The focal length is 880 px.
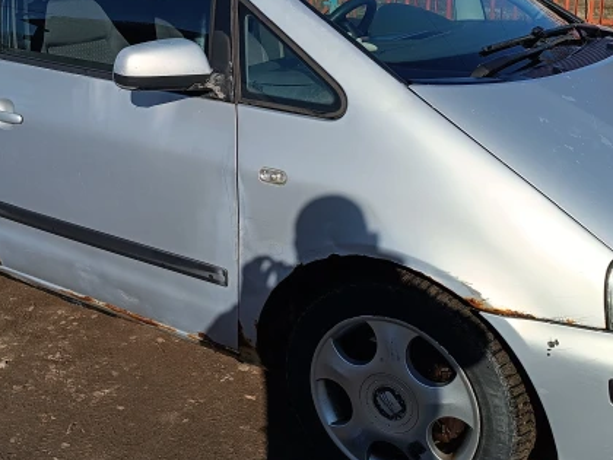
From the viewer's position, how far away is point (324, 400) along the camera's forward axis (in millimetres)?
2626

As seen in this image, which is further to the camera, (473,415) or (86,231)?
(86,231)

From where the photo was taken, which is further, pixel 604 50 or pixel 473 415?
pixel 604 50

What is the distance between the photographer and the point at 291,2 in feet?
8.18

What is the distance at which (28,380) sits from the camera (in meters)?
3.29

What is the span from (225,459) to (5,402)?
88 centimetres

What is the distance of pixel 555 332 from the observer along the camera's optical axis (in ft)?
7.08

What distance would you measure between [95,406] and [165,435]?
0.33 metres

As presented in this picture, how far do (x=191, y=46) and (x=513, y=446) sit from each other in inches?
53.6

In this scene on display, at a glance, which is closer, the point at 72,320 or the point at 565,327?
the point at 565,327

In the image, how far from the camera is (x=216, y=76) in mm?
2537

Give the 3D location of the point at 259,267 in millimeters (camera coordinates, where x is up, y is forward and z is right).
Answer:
(-108, 2566, -138)

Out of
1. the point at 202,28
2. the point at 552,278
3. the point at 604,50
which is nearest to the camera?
the point at 552,278

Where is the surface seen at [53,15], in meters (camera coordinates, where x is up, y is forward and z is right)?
(0.74, 2.96, -0.88)

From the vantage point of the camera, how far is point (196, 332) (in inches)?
111

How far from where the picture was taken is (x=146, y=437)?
2949 millimetres

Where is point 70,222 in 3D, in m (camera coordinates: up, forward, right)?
(0.02, 2.95, -0.80)

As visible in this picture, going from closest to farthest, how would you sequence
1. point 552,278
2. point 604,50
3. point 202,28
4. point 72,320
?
point 552,278 → point 202,28 → point 604,50 → point 72,320

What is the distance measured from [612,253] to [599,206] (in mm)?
122

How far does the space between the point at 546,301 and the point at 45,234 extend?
1.73 m

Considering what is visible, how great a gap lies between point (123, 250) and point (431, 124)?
3.71 feet

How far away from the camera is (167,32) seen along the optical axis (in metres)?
2.71

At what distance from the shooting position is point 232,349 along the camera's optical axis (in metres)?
2.77
